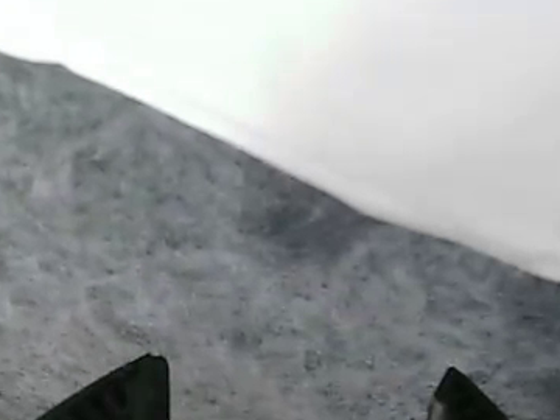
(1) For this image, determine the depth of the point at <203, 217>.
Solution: Its depth is about 125 millimetres.
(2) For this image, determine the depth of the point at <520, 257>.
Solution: Its depth is about 122 millimetres.
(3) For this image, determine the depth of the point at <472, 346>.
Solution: Its depth is about 138 millimetres.
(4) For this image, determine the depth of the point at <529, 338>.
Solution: Its depth is about 135 millimetres.
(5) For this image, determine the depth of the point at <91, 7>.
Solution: Its depth is about 101 millimetres.
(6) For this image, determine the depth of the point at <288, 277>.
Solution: Its depth is about 132 millimetres.
